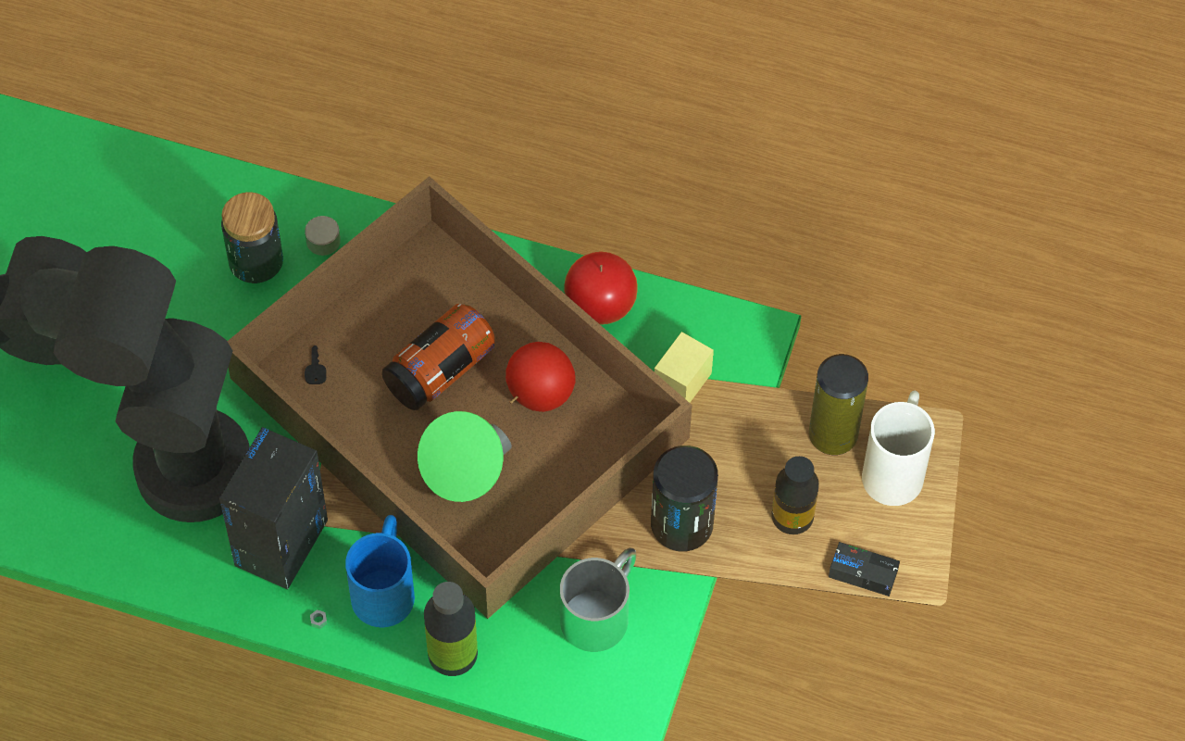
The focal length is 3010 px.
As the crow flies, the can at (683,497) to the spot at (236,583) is 48 cm.
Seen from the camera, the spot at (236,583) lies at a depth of 313 cm.
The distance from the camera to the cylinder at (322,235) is 331 cm.
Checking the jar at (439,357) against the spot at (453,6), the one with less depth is the jar at (439,357).
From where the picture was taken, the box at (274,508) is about 299 cm away.
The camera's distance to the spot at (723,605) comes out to 410 cm.
